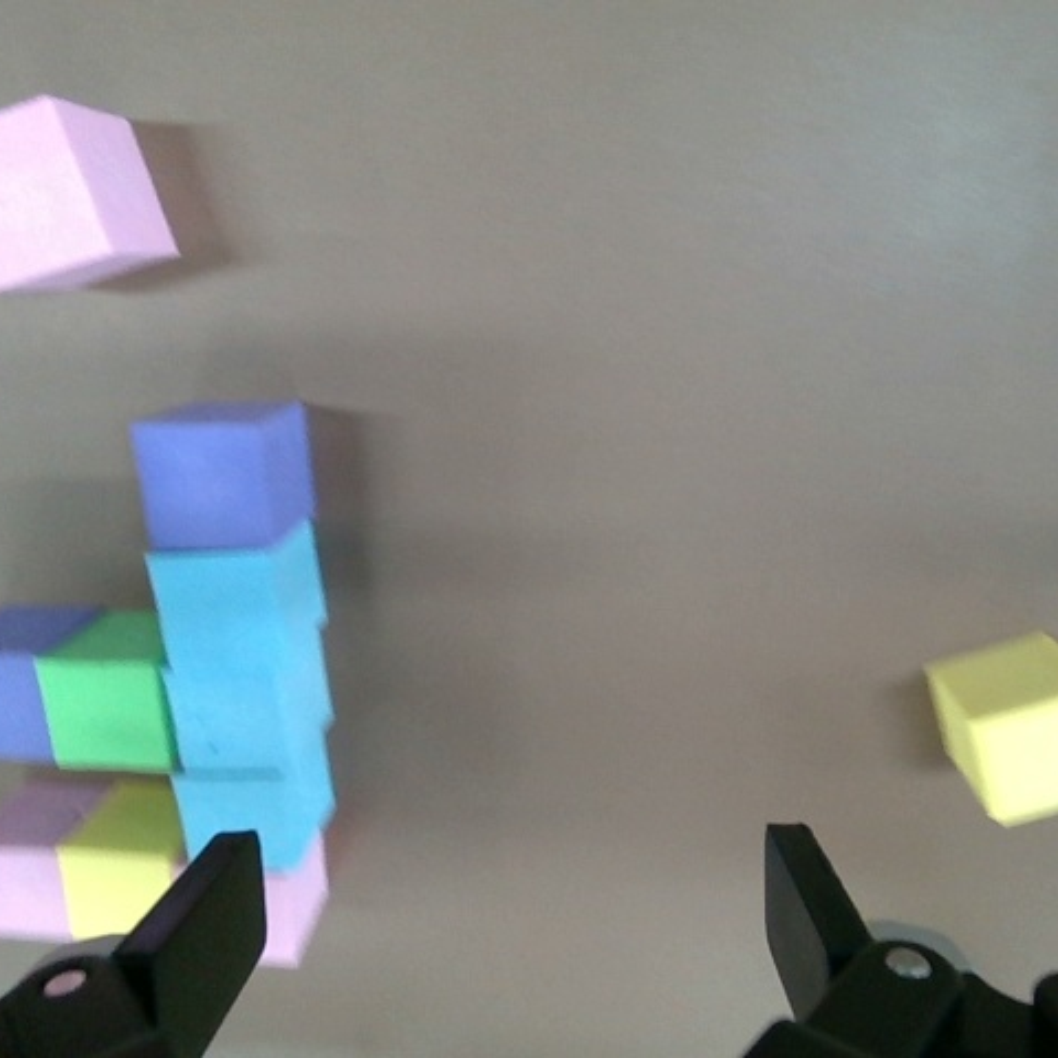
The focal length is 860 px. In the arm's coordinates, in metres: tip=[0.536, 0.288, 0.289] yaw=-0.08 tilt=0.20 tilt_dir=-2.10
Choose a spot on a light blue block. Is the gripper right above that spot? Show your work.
Light blue block: at (236, 607)
Going straight down, the gripper lands at: (594, 485)
Gap right in the picture ~ -0.165 m
Gap up in the picture ~ -0.045 m
Picture right, in the arm's axes = (cos(yaw), sin(yaw)) = (cos(-0.08), sin(-0.08)) = (0.997, -0.080)
Picture up, in the arm's axes = (-sin(yaw), cos(yaw)) = (0.080, 0.997)
Move = gap right * picture right + gap up * picture up = -0.165 * (0.997, -0.080) + (-0.045) * (0.080, 0.997) = (-0.168, -0.032) m
Target = tip + move = (0.536, 0.288) + (-0.168, -0.032) = (0.368, 0.256) m
Distance to move = sqrt((-0.168)**2 + (-0.032)**2) = 0.171 m
Lined up (within 0.02 m)? 0.171 >= 0.02, so no
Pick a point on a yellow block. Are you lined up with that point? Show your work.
Yellow block: at (1030, 726)
Going straight down, the gripper lands at: (594, 485)
Gap right in the picture ~ 0.208 m
Gap up in the picture ~ -0.102 m
Picture right, in the arm's axes = (cos(yaw), sin(yaw)) = (cos(-0.08), sin(-0.08)) = (0.997, -0.080)
Picture up, in the arm's axes = (-sin(yaw), cos(yaw)) = (0.080, 0.997)
Move = gap right * picture right + gap up * picture up = 0.208 * (0.997, -0.080) + (-0.102) * (0.080, 0.997) = (0.199, -0.118) m
Target = tip + move = (0.536, 0.288) + (0.199, -0.118) = (0.735, 0.170) m
Distance to move = sqrt(0.199**2 + (-0.118)**2) = 0.231 m
Lined up (within 0.02 m)? 0.231 >= 0.02, so no
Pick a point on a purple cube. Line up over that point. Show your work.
Purple cube: at (45, 177)
Going straight down, the gripper lands at: (594, 485)
Gap right in the picture ~ -0.222 m
Gap up in the picture ~ 0.144 m
Picture right, in the arm's axes = (cos(yaw), sin(yaw)) = (cos(-0.08), sin(-0.08)) = (0.997, -0.080)
Picture up, in the arm's axes = (-sin(yaw), cos(yaw)) = (0.080, 0.997)
Move = gap right * picture right + gap up * picture up = -0.222 * (0.997, -0.080) + 0.144 * (0.080, 0.997) = (-0.210, 0.161) m
Target = tip + move = (0.536, 0.288) + (-0.210, 0.161) = (0.326, 0.449) m
Distance to move = sqrt((-0.210)**2 + 0.161**2) = 0.265 m
Lined up to begin with (within 0.02 m)? 0.265 >= 0.02, so no
